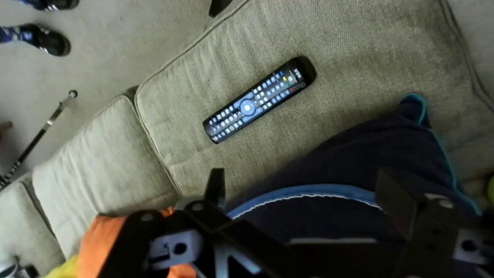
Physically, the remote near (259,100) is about 20.9 cm in length.
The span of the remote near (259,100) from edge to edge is 4.3 cm.
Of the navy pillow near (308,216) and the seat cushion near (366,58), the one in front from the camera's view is the navy pillow.
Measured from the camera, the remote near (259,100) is 43.6 cm away.
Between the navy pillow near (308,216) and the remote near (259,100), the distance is 20.3 cm.
